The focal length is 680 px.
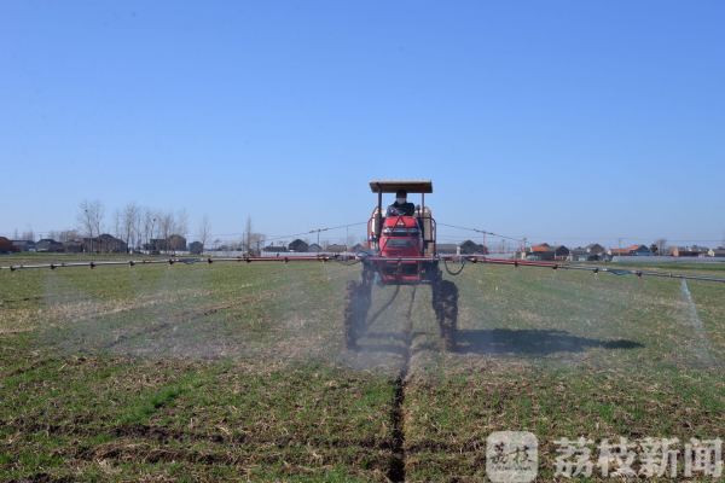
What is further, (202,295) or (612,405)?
(202,295)

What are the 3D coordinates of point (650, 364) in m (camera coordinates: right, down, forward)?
(5.19, 2.21, 12.19)

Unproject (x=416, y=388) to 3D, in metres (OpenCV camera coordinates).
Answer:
(0.79, 2.15, 9.88)

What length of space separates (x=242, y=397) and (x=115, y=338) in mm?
6296

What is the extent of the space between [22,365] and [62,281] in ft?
81.6

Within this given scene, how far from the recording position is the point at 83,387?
32.2 ft

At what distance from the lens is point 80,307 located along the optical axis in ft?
67.1

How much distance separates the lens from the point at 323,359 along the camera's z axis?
12.2 metres

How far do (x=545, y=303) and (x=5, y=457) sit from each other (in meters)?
20.6

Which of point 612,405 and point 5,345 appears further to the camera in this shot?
point 5,345

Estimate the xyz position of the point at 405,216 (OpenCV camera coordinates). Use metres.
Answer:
(0.99, -0.57, 15.67)

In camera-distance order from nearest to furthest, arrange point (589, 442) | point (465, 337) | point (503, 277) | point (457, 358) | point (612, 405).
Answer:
point (589, 442), point (612, 405), point (457, 358), point (465, 337), point (503, 277)

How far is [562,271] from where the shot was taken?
6069cm

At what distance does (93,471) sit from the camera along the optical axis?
6488mm

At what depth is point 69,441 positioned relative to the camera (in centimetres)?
736

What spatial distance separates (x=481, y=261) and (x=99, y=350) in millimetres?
7603

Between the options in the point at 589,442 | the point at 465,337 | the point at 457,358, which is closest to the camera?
the point at 589,442

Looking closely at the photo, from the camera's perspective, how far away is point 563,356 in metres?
12.8

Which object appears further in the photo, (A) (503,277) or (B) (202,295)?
(A) (503,277)

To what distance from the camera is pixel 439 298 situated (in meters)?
13.9

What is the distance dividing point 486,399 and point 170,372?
5.07m

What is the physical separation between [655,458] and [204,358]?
788 cm

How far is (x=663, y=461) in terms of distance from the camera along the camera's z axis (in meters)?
6.92
